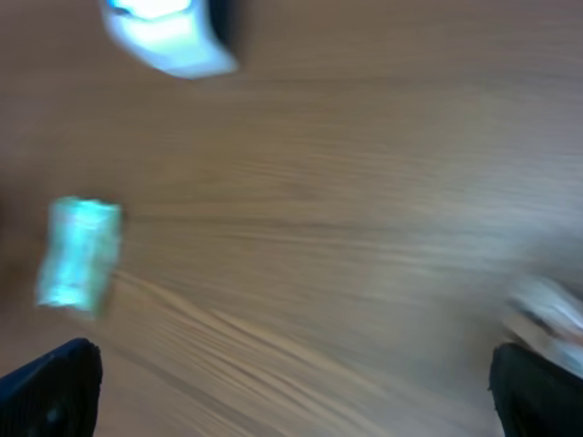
Question: What is the distance between the surface at x=270, y=200 and the surface at x=204, y=86, measured point to point?
A) 45 millimeters B) 138 millimeters C) 25 millimeters D) 78 millimeters
Answer: B)

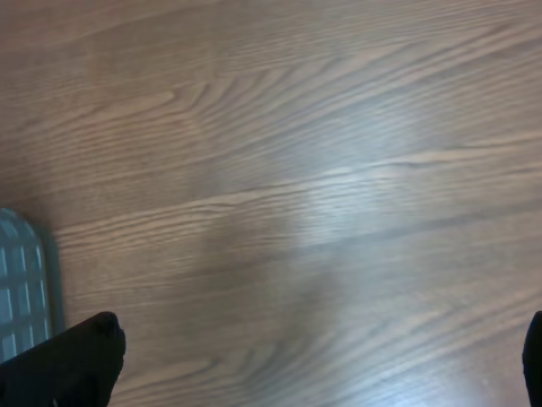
Question: What is the distance between the surface at x=445, y=270 and the surface at x=344, y=228, measured point to point?
A) 307 millimeters B) 186 millimeters C) 113 millimeters
Answer: C)

